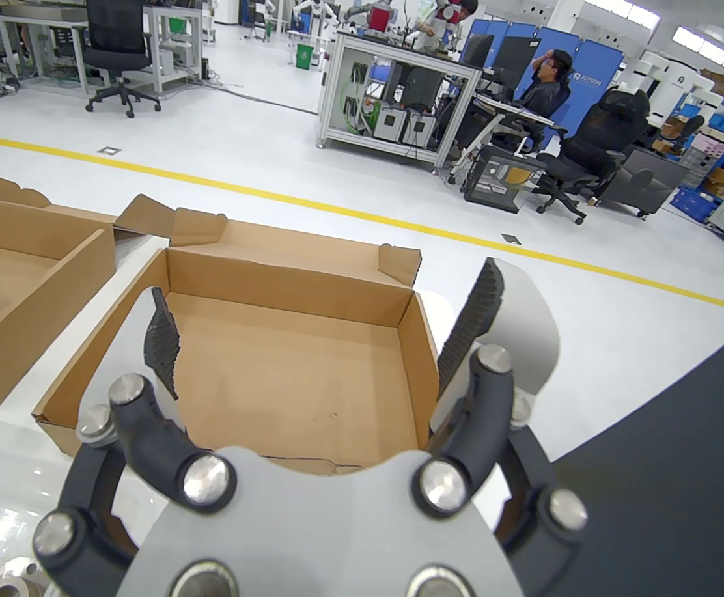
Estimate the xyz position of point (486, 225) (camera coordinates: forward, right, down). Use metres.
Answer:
(2.421, 0.925, -0.554)

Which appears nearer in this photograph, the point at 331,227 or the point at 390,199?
the point at 331,227

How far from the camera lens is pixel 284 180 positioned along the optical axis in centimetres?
211.5

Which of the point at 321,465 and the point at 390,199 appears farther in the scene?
the point at 390,199

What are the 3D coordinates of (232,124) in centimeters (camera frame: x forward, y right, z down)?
(260.7, -121.7, -159.7)

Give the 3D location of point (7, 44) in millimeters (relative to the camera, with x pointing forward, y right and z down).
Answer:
(2191, -3444, -2473)

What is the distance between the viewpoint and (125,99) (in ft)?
7.555

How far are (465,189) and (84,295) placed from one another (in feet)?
9.033

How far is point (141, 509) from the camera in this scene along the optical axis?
0.751ft

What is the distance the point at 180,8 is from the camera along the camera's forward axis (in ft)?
9.041

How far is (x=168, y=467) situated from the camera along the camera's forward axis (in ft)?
0.198

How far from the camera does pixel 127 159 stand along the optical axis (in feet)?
6.038

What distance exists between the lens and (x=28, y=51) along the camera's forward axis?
8.030 ft

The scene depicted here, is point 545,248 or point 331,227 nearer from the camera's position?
point 331,227

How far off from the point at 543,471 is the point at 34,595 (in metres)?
0.298

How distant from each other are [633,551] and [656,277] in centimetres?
282.4

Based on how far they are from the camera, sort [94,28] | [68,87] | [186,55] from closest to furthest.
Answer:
[94,28] → [68,87] → [186,55]

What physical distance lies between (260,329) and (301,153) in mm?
2499

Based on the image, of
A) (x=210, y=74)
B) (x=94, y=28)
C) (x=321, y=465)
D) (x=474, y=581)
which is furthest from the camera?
(x=210, y=74)

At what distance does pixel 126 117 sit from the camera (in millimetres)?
2272

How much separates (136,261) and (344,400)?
345mm

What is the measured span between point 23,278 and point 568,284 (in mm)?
2542

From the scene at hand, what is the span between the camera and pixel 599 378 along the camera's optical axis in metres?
1.622
